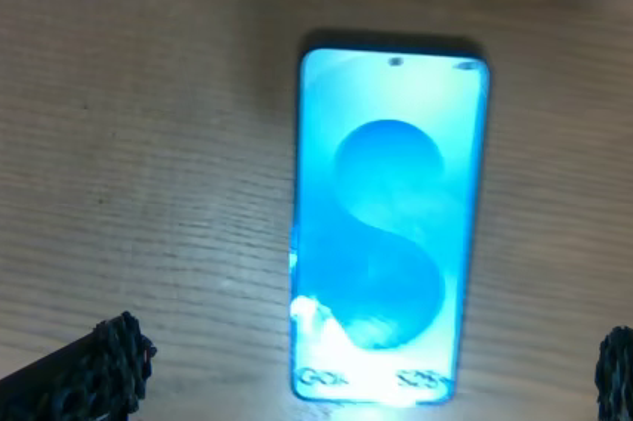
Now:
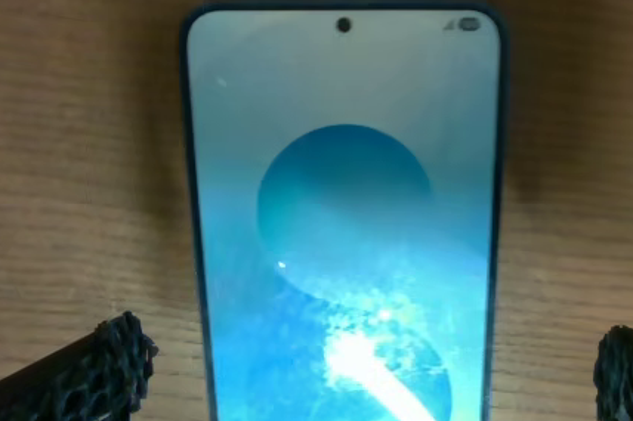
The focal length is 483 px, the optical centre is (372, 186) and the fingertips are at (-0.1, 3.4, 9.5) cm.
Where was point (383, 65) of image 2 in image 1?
[417, 86]
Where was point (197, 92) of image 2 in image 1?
[306, 95]
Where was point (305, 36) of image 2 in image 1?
[373, 66]
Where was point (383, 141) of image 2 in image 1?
[413, 130]
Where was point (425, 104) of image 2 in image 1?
[439, 110]
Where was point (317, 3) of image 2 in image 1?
[382, 48]
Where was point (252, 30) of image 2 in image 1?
[343, 61]
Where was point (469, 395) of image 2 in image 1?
[450, 312]
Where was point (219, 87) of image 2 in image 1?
[319, 93]
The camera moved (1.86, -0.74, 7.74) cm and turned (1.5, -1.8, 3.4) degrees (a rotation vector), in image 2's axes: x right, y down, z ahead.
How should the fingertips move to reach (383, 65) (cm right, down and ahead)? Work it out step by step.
Match in image 1: (417, 86)
Lens distortion: small
With the camera's turn undone = (417, 86) rotated by (-1.5, 1.8, -3.4) degrees = (426, 96)
Parallax in x = 426 - 383 = 43 px
Pixels from centre = 426 - 372 = 54 px
Depth = (focal length × move right - pixels from centre × move ahead) / parallax = (483 × 1.86 - 54 × 7.74) / 43 = (898.38 - 417.96) / 43 = 480.42 / 43 = 11.2 cm
Right of the camera = (x - centre x) × depth / focal length = (383 - 372) × 11.2 / 483 = 0.3 cm
Down from the camera = (y - centre y) × depth / focal length = (65 - 186) × 11.2 / 483 = -2.8 cm
From the fingertips = (right, down, depth) - fingertips = (0.3, -2.8, 11.2) - (-0.1, 3.4, 9.5) = (0.4, -6.2, 1.7) cm
Would closing now pinch that exact spot? no
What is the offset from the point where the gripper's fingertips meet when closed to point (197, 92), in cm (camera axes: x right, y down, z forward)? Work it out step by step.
Match in image 1: (306, 95)
Lens distortion: small
With the camera's turn undone = (306, 95) rotated by (-1.5, 1.8, -3.4) degrees = (317, 112)
Parallax in x = 317 - 197 = 120 px
Pixels from centre = 317 - 372 = -55 px
Depth = (focal length × move right - pixels from centre × move ahead) / parallax = (483 × 1.86 - (-55) × 7.74) / 120 = (898.38 - (-425.7)) / 120 = 1324.08 / 120 = 11.0 cm
Right of the camera = (x - centre x) × depth / focal length = (197 - 372) × 11.0 / 483 = -4.0 cm
Down from the camera = (y - centre y) × depth / focal length = (92 - 186) × 11.0 / 483 = -2.1 cm
From the fingertips = (right, down, depth) - fingertips = (-4.0, -2.1, 11.0) - (-0.1, 3.4, 9.5) = (-3.9, -5.5, 1.5) cm
Would closing now pinch that exact spot? no
